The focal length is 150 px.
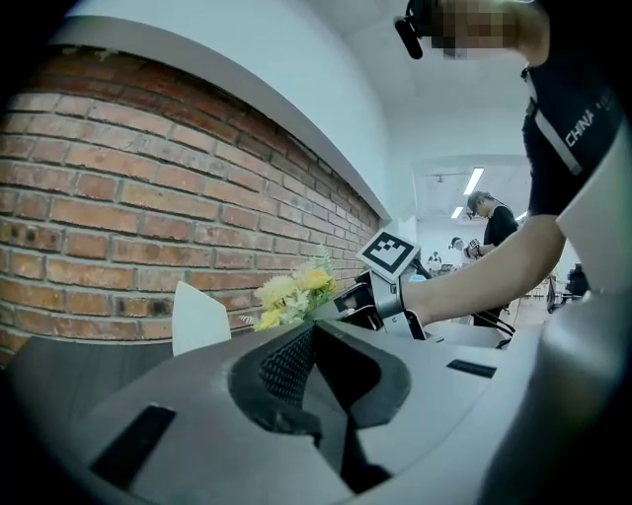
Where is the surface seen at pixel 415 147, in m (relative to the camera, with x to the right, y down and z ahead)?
(1.136, -1.178, 1.314)

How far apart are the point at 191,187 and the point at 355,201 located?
93.5 cm

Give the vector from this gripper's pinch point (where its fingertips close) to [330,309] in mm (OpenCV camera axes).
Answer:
(11, 25, 79)

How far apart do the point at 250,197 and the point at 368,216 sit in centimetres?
102.8

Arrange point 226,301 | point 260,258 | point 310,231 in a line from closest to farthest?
point 226,301
point 260,258
point 310,231

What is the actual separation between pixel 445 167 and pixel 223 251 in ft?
7.275

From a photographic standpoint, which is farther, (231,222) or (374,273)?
(231,222)

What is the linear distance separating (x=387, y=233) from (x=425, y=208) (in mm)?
5382

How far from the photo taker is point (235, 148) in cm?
35.4

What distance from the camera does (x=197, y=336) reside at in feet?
0.378

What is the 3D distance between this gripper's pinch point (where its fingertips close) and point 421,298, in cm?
14.9

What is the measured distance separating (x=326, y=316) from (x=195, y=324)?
15.3 centimetres

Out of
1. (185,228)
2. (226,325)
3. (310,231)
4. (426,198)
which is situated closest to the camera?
(226,325)

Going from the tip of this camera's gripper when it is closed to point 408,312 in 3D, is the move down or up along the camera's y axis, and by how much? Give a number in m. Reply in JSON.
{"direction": "down", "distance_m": 0.023}

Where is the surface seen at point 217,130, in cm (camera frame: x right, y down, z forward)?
(-27.2, -33.3, 30.2)

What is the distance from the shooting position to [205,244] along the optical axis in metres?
0.323

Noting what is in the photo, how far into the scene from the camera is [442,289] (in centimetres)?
16.7

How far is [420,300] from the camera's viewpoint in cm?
17.2

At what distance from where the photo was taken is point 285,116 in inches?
14.81

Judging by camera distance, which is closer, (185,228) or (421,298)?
(421,298)

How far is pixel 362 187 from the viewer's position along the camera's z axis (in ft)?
2.720

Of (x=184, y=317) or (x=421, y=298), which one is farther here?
(x=421, y=298)

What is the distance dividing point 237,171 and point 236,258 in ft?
0.829

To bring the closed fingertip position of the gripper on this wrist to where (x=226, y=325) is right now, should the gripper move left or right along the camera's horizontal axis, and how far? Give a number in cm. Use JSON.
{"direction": "left", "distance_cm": 10.9}

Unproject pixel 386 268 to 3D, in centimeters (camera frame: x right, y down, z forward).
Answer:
(8.6, 2.3, 17.1)

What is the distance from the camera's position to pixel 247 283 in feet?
1.368

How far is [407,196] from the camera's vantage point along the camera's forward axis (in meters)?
1.287
